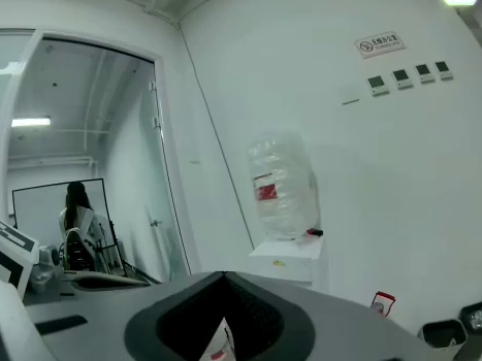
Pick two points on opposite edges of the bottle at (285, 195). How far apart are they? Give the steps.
True span ≈ 43.7 cm
Opposite edges: (274, 133), (294, 240)
Span in the image = √((294 − 274)² + (240 − 133)²) = 109 px
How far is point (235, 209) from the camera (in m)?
1.00
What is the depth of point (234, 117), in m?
0.94
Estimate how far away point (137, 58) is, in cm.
95.6
